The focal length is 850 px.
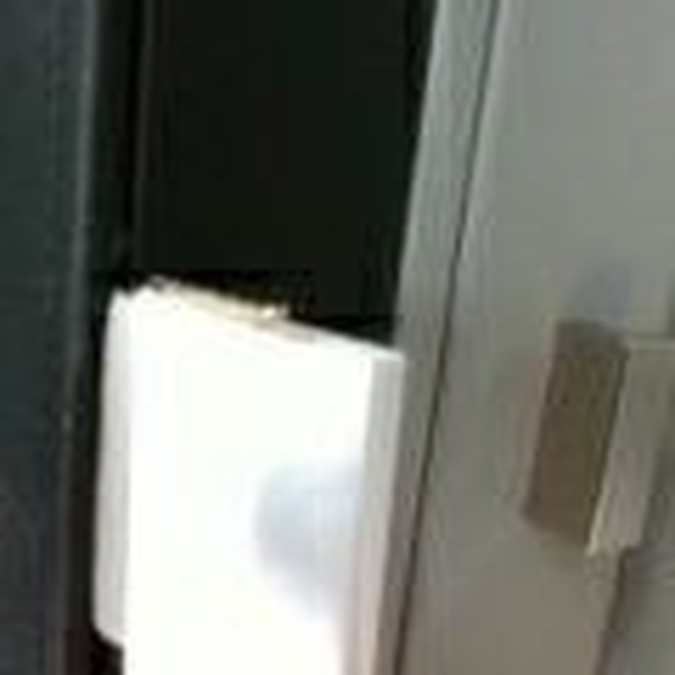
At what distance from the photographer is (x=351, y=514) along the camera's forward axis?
6.8 centimetres

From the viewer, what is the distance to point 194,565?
8.2 centimetres

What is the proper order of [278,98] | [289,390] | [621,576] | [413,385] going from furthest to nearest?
1. [621,576]
2. [413,385]
3. [278,98]
4. [289,390]

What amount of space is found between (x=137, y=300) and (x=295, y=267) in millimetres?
28

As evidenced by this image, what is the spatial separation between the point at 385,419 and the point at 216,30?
5.1 centimetres

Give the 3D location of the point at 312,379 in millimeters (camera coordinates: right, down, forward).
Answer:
(-4, 1, 69)

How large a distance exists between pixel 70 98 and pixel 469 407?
0.233 ft

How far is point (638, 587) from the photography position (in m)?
0.168

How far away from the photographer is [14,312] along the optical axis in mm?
106

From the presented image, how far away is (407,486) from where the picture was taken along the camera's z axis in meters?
0.128

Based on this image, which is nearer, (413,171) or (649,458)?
(413,171)

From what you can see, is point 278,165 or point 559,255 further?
point 559,255

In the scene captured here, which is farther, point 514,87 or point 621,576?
point 621,576

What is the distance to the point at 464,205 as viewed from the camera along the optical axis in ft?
0.392

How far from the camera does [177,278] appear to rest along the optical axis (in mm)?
98

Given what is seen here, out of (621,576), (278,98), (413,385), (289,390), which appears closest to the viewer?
(289,390)

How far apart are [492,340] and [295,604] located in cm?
6.6

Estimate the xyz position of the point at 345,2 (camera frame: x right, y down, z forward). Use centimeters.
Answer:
(-0.2, -4.3, 10.2)

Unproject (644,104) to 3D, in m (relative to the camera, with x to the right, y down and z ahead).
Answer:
(0.044, -0.041, 0.135)

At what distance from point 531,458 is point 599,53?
64 millimetres

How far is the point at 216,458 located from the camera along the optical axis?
78mm

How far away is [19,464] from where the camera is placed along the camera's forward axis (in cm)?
10.8

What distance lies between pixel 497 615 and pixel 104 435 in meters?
0.082
